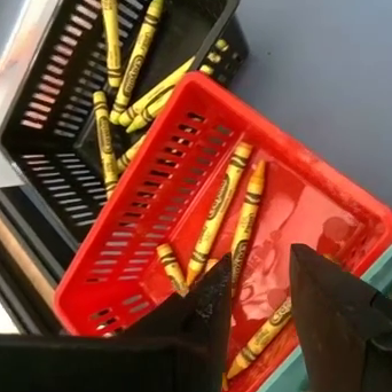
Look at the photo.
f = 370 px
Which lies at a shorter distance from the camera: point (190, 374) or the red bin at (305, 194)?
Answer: Point (190, 374), I think.
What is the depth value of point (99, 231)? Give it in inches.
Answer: The depth is 7.7 in.
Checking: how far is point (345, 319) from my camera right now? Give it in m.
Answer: Roughly 0.064 m.
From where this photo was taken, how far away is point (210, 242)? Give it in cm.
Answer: Roughly 21.4 cm.
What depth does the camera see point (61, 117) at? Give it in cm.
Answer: About 26.4 cm from the camera.
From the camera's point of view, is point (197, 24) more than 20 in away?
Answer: No
